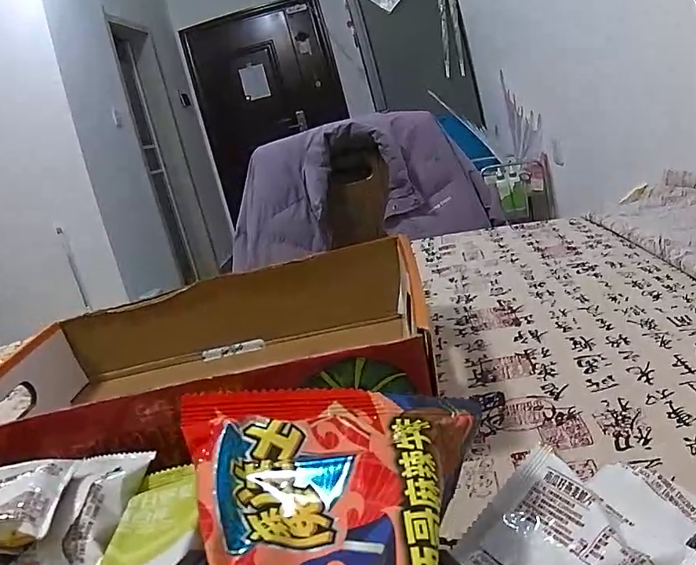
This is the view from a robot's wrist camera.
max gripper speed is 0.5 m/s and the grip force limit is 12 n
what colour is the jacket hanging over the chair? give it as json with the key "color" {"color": "purple"}
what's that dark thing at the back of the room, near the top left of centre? a closed door
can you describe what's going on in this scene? it's an indoor room with a table covered in a cloth printed with chinese-style writing. an open cardboard box and several packets sit on it, including a shiny red one up front. behind the table there's a chair with a puffy jacket over it, and a dark door further back.
Work out how much farther the point at (68,88) lies from the camera than the point at (329,563) does. Measure in inches. Roughly is fine. 100
Where along the depth axis is the red snack bag seen at (326,526), counting from the camera (inches)? Roughly is fine. 5
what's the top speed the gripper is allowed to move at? the gripper can move at up to 0.5 m/s.
I wonder if the point at (139,541) is further away from the camera than the point at (393,134). Write 1 for yes and 0 for no. 0
